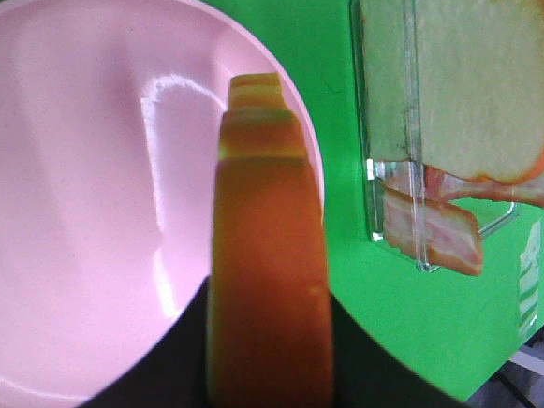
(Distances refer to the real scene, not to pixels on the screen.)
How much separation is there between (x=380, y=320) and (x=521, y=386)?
2663mm

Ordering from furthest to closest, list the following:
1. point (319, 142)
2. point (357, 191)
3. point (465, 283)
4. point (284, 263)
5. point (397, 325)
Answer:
point (465, 283) → point (397, 325) → point (357, 191) → point (319, 142) → point (284, 263)

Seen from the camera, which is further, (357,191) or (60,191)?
(357,191)

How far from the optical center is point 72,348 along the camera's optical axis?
0.214m

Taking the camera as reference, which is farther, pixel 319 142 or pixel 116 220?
pixel 319 142

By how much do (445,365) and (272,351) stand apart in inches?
17.61

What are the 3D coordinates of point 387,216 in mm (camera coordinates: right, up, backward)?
(81, -9, -329)

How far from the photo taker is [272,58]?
226 mm

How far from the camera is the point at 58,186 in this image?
194mm

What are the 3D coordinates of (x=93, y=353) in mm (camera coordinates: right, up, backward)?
(-85, -71, -221)

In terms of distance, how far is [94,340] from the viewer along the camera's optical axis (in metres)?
0.221

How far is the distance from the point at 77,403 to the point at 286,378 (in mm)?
184

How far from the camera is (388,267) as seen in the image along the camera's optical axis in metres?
0.373

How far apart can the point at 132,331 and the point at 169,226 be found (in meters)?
0.055

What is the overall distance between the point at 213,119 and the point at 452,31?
13.2 centimetres

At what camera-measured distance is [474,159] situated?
0.821 ft

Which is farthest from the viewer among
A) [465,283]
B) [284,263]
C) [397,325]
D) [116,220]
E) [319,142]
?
[465,283]

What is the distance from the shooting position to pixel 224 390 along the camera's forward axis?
0.226ft

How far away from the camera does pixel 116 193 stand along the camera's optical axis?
0.213 m

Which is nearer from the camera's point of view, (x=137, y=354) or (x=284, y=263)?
(x=284, y=263)

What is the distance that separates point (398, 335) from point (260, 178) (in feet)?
1.174

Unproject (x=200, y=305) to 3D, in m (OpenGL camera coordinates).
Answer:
(-0.015, -0.021, -0.098)

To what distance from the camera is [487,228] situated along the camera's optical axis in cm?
36.5
